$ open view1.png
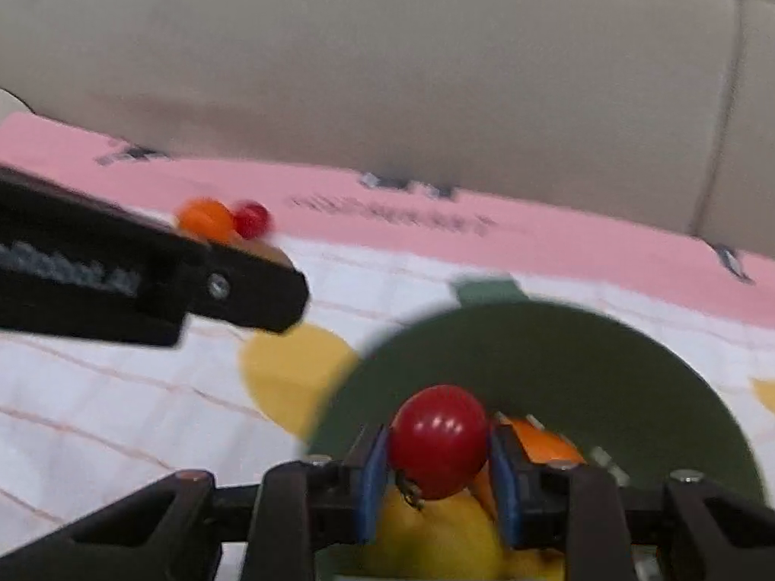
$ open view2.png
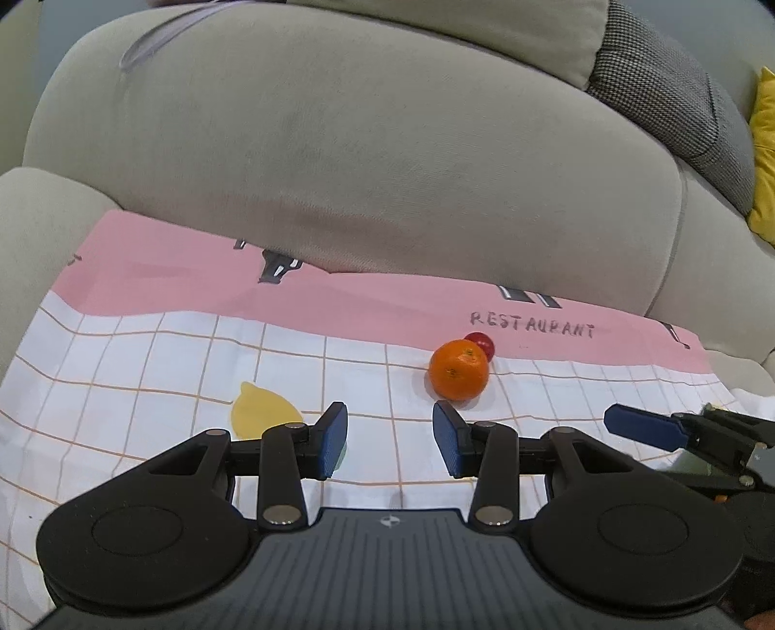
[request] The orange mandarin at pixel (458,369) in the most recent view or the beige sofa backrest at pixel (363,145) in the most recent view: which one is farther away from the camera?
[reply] beige sofa backrest
